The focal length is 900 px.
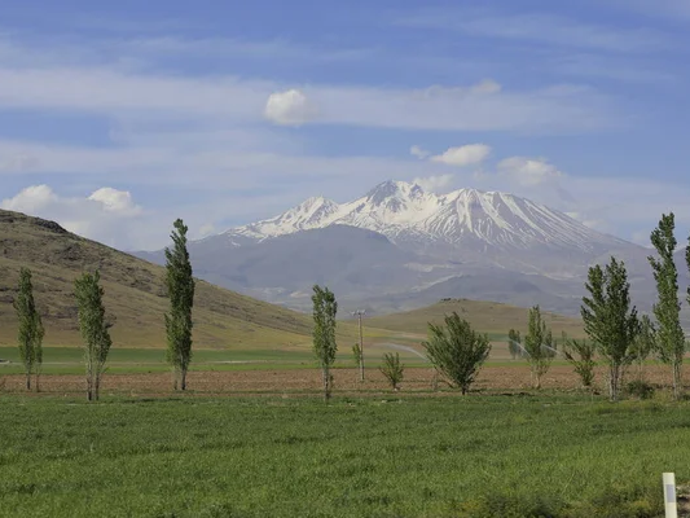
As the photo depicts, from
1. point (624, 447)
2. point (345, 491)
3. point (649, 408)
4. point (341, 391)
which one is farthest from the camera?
point (341, 391)

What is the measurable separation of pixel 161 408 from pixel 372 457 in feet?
84.6

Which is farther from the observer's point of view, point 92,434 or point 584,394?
point 584,394

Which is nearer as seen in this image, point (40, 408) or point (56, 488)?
point (56, 488)

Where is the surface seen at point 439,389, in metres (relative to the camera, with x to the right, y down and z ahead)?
(8.24, 11.35, 78.08)

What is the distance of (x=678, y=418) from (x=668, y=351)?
21.5 metres

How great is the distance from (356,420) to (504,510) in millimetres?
25468

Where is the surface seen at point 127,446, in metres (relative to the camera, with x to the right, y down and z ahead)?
(-8.27, 7.11, 34.10)

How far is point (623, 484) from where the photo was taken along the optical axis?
22543 mm

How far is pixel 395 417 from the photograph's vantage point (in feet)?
152

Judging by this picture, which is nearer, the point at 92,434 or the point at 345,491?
the point at 345,491

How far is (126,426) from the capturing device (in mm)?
42240

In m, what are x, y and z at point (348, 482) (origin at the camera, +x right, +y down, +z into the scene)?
(0.11, 6.27, 25.16)

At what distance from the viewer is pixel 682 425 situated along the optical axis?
41390mm

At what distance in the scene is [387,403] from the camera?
58799 mm

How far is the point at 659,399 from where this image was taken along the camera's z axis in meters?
58.6

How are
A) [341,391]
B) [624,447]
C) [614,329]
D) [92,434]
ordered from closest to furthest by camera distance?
[624,447]
[92,434]
[614,329]
[341,391]

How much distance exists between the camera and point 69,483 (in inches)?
1010

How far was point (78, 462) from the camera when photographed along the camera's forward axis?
98.2 ft

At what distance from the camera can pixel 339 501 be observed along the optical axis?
22032 millimetres

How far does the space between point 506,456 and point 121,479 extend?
12.4m

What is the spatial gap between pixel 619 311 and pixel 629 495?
147ft

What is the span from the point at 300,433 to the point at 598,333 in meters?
33.3
